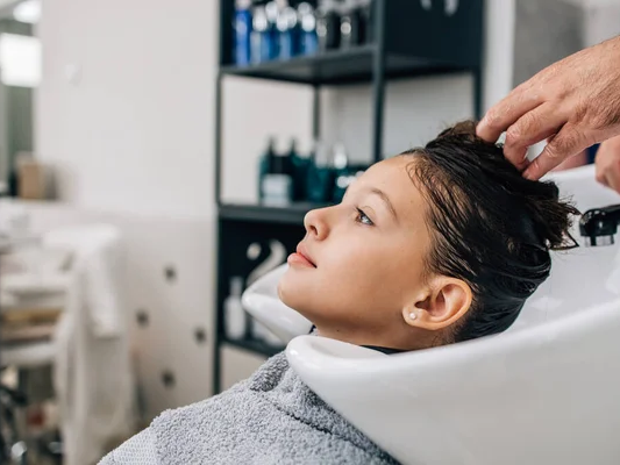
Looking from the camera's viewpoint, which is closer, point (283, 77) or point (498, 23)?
point (498, 23)

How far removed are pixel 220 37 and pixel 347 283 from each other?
156 centimetres

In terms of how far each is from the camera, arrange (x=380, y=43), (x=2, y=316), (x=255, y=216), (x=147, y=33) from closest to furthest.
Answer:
(x=380, y=43)
(x=255, y=216)
(x=2, y=316)
(x=147, y=33)

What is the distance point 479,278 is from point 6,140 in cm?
501

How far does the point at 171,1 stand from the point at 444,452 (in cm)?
272

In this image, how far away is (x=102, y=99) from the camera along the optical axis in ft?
11.2

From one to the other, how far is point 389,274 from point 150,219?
235 cm

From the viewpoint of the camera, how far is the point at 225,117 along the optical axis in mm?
2633

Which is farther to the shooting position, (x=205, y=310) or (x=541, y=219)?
(x=205, y=310)

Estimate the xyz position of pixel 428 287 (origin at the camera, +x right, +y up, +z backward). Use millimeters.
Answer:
(128, -60, -702)

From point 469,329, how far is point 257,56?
1541 mm

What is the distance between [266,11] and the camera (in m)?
2.08

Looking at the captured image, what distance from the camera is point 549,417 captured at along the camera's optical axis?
478mm

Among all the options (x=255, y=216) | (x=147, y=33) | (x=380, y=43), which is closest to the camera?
(x=380, y=43)

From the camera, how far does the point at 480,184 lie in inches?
27.9

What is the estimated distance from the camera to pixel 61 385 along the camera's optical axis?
232cm

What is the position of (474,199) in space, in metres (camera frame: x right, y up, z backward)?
(0.18, 0.04, -0.70)

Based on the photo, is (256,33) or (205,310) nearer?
(256,33)

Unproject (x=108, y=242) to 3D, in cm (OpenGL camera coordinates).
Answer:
(-72, -4, -236)

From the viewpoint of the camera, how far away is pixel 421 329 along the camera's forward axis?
727mm

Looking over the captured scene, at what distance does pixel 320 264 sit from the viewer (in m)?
0.74

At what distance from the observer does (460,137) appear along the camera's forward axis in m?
0.79

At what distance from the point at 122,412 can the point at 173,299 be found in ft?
1.78
